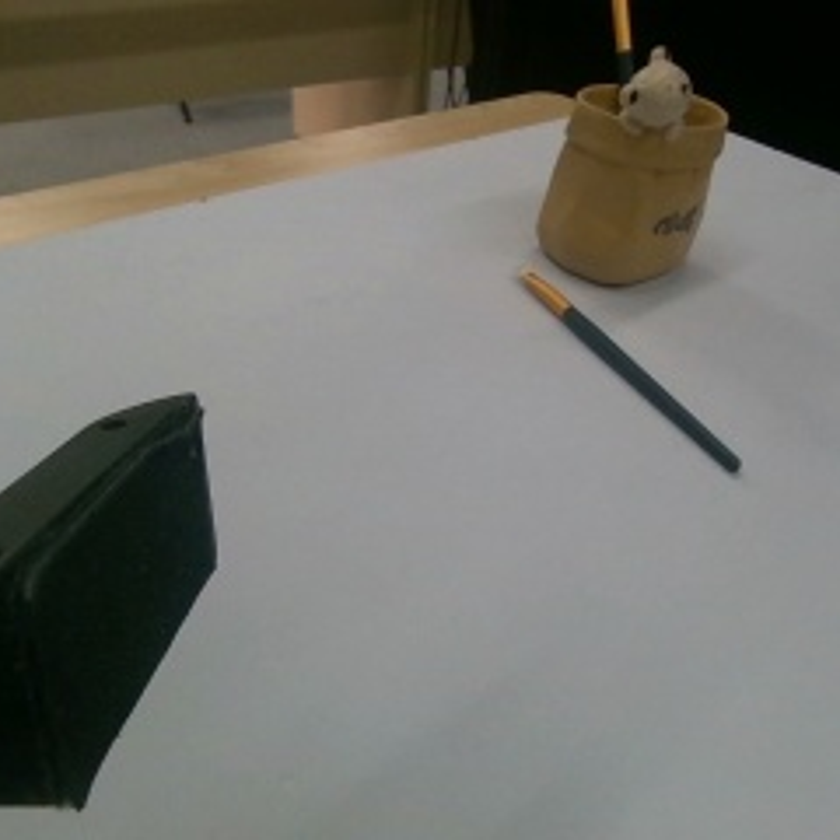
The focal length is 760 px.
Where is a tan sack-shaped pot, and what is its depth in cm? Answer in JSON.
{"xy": [628, 183], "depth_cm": 34.1}
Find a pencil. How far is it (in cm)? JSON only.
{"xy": [544, 292], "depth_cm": 35.0}
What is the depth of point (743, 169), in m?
0.525
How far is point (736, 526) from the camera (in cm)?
25.3
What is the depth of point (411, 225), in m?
0.401
